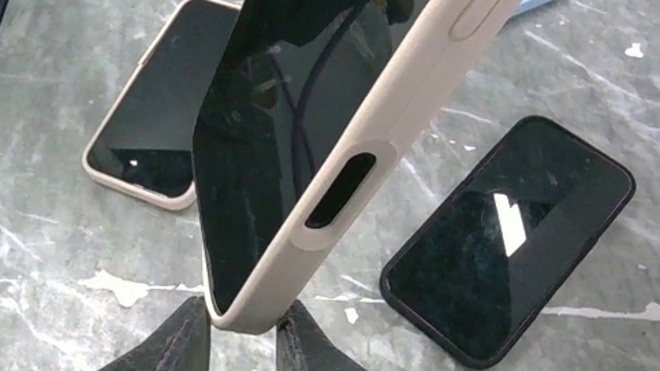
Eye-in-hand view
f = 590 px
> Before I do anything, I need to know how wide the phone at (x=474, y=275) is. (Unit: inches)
approx. 2.9 inches
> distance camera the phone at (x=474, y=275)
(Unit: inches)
approx. 12.4 inches
